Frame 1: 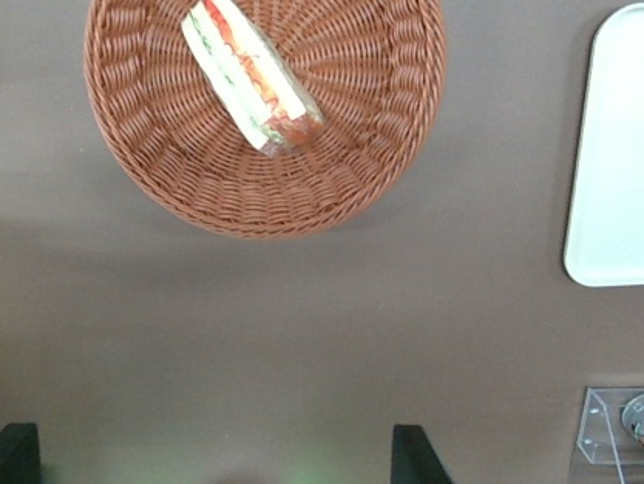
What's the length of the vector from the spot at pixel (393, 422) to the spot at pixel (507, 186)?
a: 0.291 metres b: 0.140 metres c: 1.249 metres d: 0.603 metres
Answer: a: 0.291 metres
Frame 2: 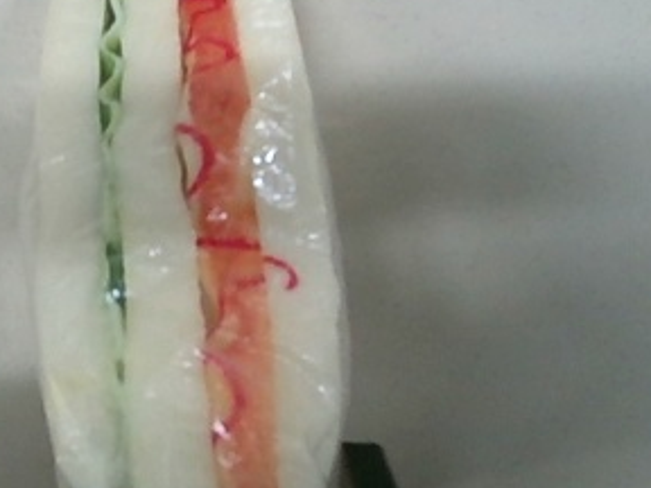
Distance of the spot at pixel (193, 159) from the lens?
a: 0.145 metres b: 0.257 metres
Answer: a: 0.145 metres
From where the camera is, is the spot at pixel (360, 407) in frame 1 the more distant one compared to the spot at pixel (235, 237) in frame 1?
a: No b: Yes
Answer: b: Yes
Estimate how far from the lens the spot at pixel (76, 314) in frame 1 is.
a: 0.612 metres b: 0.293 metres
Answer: a: 0.612 metres
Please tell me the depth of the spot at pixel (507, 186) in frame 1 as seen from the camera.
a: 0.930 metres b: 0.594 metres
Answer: b: 0.594 metres
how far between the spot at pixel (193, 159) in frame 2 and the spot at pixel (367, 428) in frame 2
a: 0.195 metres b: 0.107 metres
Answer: b: 0.107 metres
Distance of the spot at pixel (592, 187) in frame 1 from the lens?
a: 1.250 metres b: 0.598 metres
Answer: b: 0.598 metres
